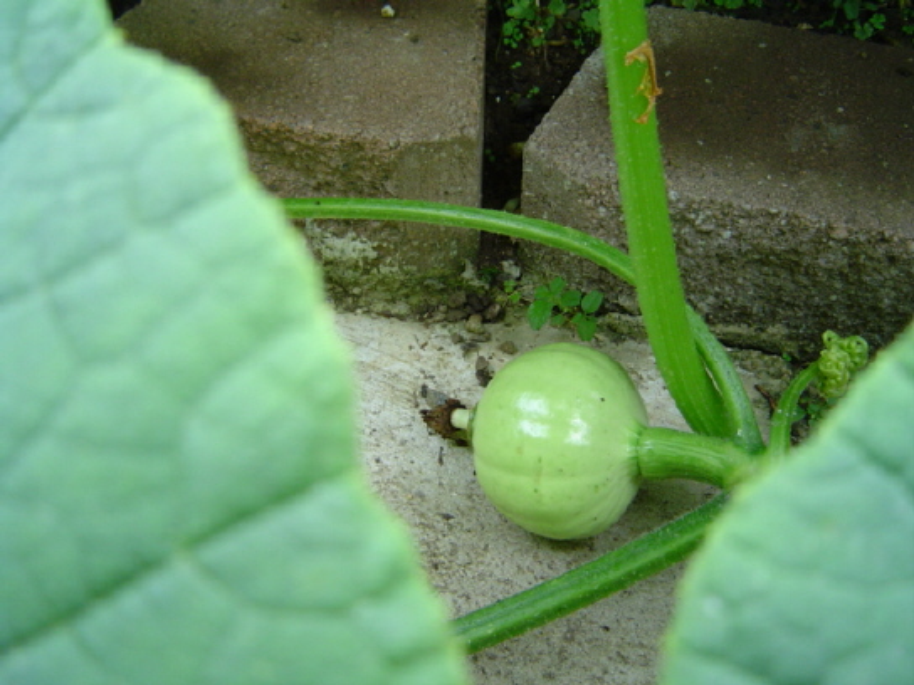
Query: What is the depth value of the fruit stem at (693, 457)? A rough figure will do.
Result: 21 in.
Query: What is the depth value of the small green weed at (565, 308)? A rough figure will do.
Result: 27 in.
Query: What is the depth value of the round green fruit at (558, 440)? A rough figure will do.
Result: 21 in.
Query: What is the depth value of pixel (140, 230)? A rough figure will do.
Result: 13 in.
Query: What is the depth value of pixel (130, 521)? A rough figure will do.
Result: 12 in.
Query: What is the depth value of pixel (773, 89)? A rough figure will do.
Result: 26 in.
